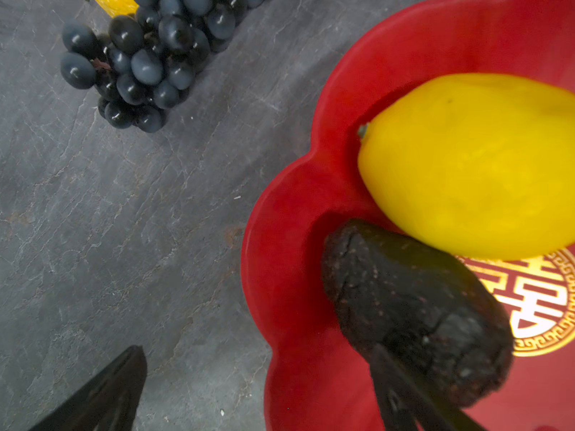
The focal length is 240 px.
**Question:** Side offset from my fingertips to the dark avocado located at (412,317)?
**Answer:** From here, 56 millimeters to the right.

